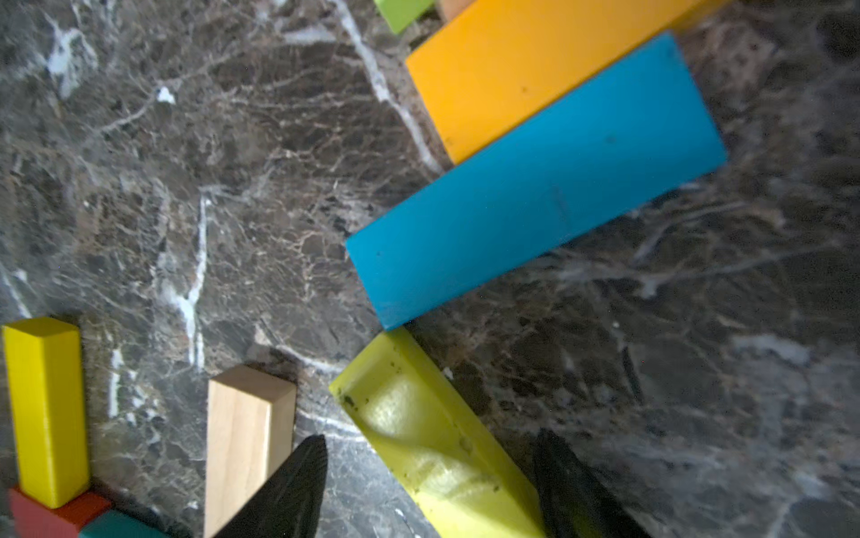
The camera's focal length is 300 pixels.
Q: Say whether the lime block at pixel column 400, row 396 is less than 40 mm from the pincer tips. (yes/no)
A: Yes
